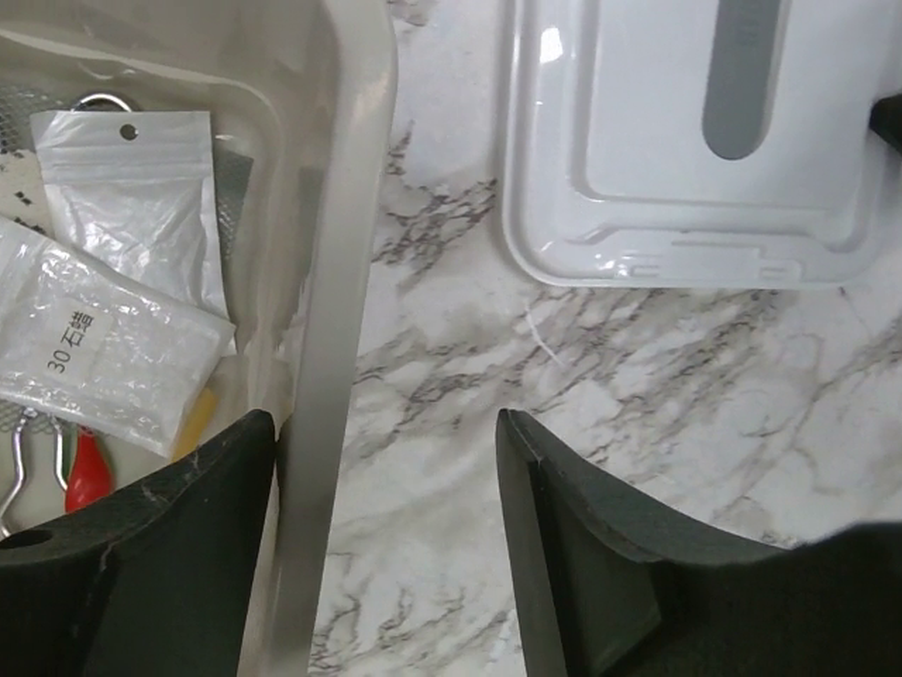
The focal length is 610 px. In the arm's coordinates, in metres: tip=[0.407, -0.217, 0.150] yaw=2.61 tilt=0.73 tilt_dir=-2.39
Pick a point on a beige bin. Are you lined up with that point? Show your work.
Beige bin: pixel (236, 50)
Where the gripper would land, going straight down: (328, 339)
Error right in the image: about -0.034 m
Error up in the image: about 0.115 m
Image right, in the arm's axes = (cos(yaw), sin(yaw)) = (cos(2.61), sin(2.61)) = (-0.862, 0.507)
Image up, in the arm's axes = (-sin(yaw), cos(yaw)) = (-0.507, -0.862)
Move = error right * image right + error up * image up = -0.034 * (-0.862, 0.507) + 0.115 * (-0.507, -0.862) = (-0.029, -0.116) m
Goal = tip + move = (0.407, -0.217) + (-0.029, -0.116) = (0.378, -0.333) m
Distance to move = sqrt((-0.029)^2 + (-0.116)^2) = 0.120 m
Lined up (within 0.02 m)? 0.120 >= 0.02, so no
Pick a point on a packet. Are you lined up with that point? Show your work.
Packet: pixel (41, 332)
Where the gripper would land, going straight down: (328, 339)
Error right in the image: about -0.113 m
Error up in the image: about 0.009 m
Image right, in the arm's axes = (cos(yaw), sin(yaw)) = (cos(2.61), sin(2.61)) = (-0.862, 0.507)
Image up, in the arm's axes = (-sin(yaw), cos(yaw)) = (-0.507, -0.862)
Move = error right * image right + error up * image up = -0.113 * (-0.862, 0.507) + 0.009 * (-0.507, -0.862) = (0.093, -0.065) m
Goal = tip + move = (0.407, -0.217) + (0.093, -0.065) = (0.500, -0.282) m
Distance to move = sqrt(0.093^2 + (-0.065)^2) = 0.113 m
Lined up (within 0.02 m)? 0.113 >= 0.02, so no
